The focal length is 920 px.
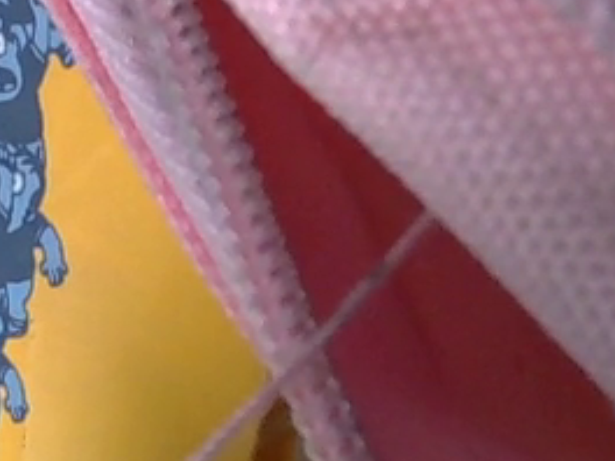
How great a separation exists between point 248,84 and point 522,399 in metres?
0.034

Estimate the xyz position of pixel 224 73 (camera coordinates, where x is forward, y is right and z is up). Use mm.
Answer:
(76, -7, 13)

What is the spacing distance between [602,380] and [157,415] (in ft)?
0.148

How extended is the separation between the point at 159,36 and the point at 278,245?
2.0 centimetres

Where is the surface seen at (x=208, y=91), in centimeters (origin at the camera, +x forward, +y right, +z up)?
(7.5, -0.8, 1.1)

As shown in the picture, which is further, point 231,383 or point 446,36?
point 231,383

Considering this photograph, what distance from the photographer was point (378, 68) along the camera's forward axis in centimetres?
6.7

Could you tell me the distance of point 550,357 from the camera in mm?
76

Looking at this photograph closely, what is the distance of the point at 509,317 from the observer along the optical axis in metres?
0.077

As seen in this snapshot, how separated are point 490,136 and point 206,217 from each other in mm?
23

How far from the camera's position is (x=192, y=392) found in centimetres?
9.1

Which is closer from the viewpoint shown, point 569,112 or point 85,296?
point 569,112

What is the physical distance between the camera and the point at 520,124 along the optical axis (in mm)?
65

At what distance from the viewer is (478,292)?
0.077m

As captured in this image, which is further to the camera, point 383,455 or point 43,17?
point 43,17

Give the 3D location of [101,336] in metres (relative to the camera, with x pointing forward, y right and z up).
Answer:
(0.095, -0.022, -0.011)

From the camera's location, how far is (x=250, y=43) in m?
0.076

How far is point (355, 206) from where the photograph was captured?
78 millimetres

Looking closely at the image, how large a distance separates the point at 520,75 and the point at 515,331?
2.2 centimetres

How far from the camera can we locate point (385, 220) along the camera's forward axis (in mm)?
78
